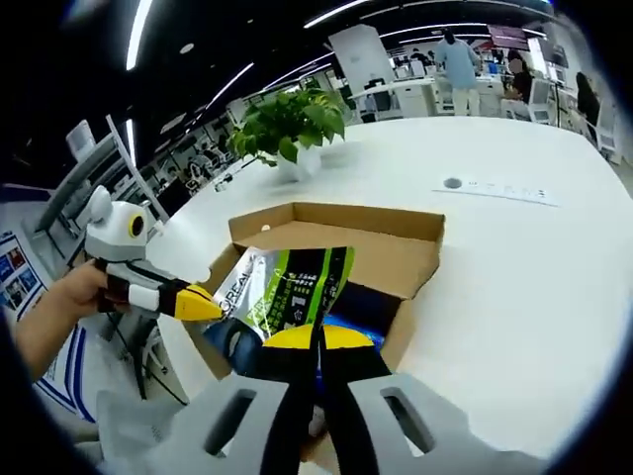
Which is further off, point column 267, row 181 or point column 209, row 128? Answer in JSON.
Answer: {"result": "point column 209, row 128"}
Could you estimate how far point column 241, row 205 is from the camera, in inches? Answer in JSON.
Answer: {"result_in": 28.7}
Which is at a greater distance from the camera, point column 338, row 189 or point column 186, row 256? Answer in JSON.
Answer: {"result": "point column 186, row 256"}
For point column 155, row 239 and point column 380, row 204, which is farther from the camera? Answer in JSON.
Answer: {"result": "point column 155, row 239"}
How far do you reckon point column 267, row 181 is from point column 241, row 205, in inches? Answer in JSON.
Answer: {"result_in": 5.9}
Find the distance between point column 380, row 204 and point column 155, row 239. (Unit: inches) Answer in JSON.
Answer: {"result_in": 54.1}
